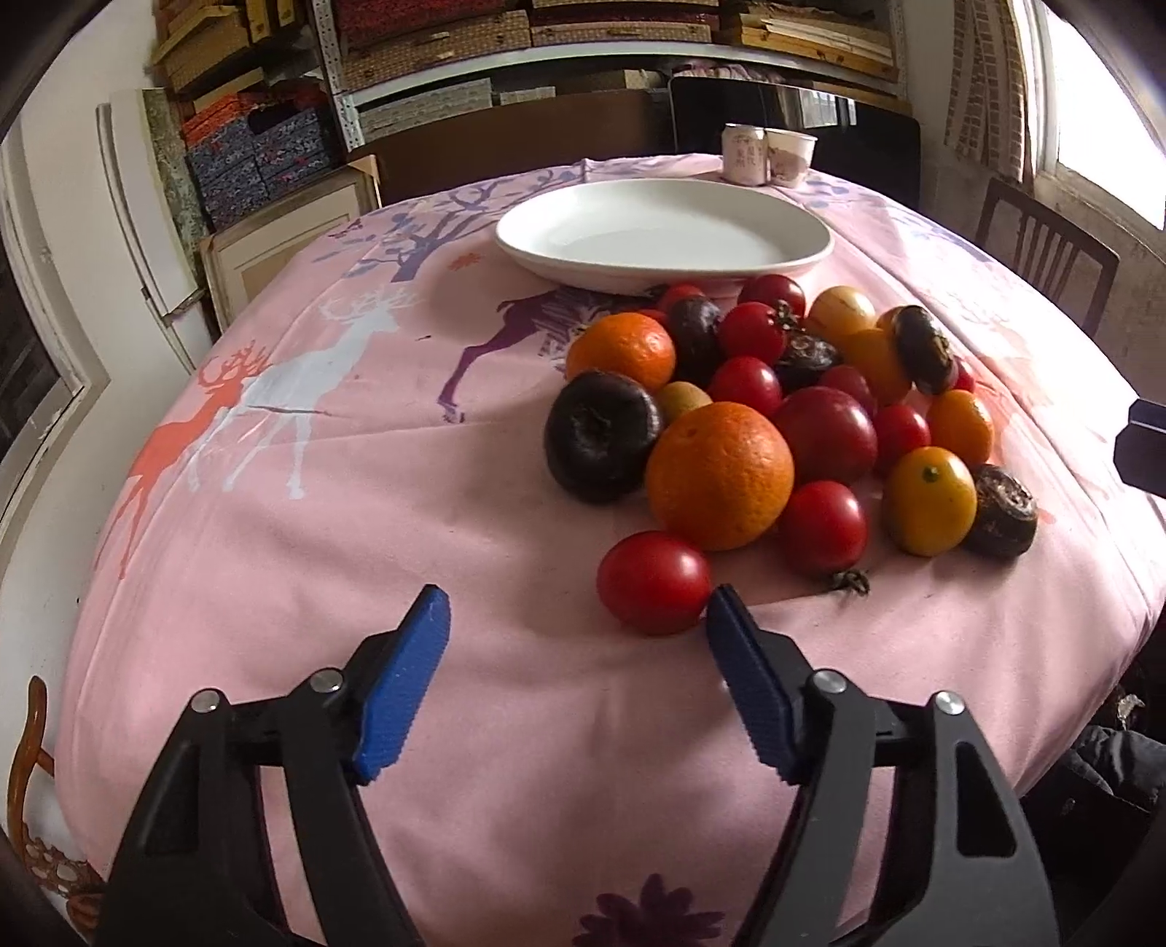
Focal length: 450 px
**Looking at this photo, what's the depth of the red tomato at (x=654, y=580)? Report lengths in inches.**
about 4.4 inches

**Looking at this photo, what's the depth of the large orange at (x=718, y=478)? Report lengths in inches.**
about 4.6 inches

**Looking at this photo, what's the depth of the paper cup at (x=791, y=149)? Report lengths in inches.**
about 17.0 inches

